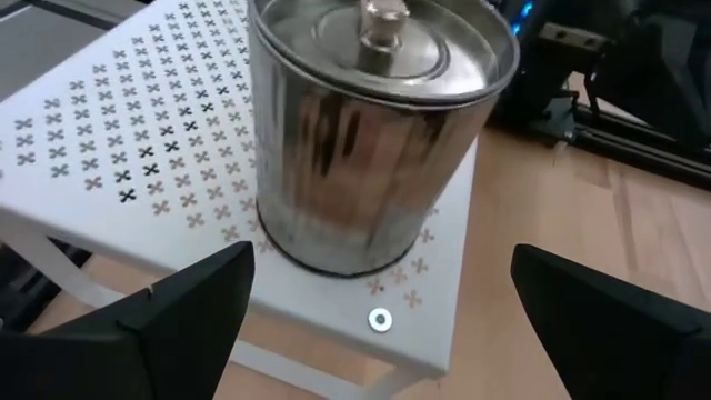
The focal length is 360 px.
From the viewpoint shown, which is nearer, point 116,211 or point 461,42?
point 461,42

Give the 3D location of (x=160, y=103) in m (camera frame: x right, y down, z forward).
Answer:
(-0.101, -0.049, 0.187)

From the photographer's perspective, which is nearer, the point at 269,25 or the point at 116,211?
the point at 269,25

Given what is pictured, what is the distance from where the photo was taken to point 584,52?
258 millimetres

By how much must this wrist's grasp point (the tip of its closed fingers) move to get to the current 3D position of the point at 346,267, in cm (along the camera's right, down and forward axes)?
(-1.4, 0.9, 3.3)

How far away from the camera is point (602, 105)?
51.7cm

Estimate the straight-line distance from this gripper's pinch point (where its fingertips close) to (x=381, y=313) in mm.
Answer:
40

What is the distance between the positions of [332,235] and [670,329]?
9.1 cm

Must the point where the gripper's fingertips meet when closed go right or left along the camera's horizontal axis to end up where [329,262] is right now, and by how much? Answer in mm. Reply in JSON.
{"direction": "left", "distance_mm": 20}

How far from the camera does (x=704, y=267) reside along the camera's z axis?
0.384 meters

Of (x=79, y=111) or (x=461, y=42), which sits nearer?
(x=461, y=42)

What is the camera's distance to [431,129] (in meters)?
0.092

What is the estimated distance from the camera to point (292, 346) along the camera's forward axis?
0.273 m

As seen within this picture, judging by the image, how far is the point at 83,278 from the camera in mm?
260

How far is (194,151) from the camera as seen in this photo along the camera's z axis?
6.76 inches

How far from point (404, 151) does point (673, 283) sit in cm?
42.4

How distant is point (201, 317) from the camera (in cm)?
7.6

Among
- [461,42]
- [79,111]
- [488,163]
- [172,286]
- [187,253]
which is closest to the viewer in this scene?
[172,286]

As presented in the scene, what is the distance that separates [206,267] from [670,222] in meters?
0.521

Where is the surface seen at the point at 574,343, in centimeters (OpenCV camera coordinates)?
(5.0, 3.3, 8.1)

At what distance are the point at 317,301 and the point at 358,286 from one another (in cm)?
1.8

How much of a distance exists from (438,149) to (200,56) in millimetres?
177

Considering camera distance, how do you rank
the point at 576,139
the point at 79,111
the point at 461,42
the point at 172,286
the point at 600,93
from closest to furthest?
the point at 172,286
the point at 461,42
the point at 79,111
the point at 600,93
the point at 576,139

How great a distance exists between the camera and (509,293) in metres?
0.328

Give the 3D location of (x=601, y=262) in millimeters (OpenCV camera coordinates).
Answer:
(254, 66, 366)

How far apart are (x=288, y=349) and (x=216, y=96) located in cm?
18.7

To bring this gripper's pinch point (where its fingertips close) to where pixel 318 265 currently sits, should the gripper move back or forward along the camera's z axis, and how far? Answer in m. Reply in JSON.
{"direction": "forward", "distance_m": 0.034}
